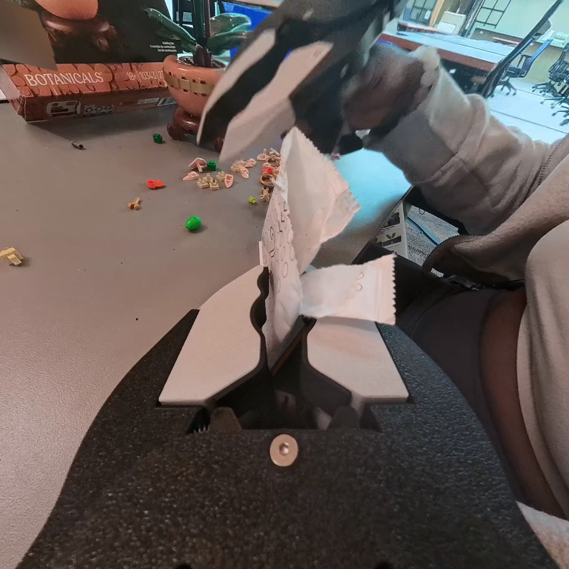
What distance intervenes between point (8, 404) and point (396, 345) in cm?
16.4

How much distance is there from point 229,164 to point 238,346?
25.5 cm

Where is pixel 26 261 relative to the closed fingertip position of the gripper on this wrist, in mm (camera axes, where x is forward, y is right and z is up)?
(8, -165, 6)

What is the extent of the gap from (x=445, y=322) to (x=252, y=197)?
0.239m

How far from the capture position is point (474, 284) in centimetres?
32.5

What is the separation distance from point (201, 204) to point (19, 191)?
0.458 ft

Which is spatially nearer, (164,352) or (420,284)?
(164,352)

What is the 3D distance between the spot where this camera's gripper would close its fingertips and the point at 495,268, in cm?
28.7

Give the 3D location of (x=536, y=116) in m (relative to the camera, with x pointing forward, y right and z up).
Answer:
(3.950, 4.175, 2.773)

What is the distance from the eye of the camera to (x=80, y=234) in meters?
0.174

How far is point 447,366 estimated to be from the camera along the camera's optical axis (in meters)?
0.223

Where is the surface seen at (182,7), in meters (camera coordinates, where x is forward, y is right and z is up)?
(2.042, -0.873, 2.371)

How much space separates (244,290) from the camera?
0.105 metres

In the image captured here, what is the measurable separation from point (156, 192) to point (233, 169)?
0.284ft

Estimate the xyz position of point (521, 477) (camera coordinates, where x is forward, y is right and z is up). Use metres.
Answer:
(0.161, 0.160, -0.130)

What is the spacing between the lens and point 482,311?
0.776ft

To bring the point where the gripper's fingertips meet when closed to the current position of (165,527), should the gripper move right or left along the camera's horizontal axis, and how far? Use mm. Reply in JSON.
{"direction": "left", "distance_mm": 20}

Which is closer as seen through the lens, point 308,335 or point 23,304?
point 308,335

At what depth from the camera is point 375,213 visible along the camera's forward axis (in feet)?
0.842

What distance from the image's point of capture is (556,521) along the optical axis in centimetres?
10.2

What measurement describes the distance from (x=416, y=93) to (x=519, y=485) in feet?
0.973

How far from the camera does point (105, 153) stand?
9.76 inches

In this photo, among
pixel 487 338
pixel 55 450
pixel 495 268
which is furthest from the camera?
pixel 495 268

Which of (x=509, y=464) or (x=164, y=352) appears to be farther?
(x=509, y=464)

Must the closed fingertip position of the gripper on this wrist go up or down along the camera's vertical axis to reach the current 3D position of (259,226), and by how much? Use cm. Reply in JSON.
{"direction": "up", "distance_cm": 4.2}

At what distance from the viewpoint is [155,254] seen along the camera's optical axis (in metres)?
0.173

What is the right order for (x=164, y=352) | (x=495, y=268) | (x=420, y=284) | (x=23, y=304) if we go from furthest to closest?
(x=420, y=284)
(x=495, y=268)
(x=23, y=304)
(x=164, y=352)
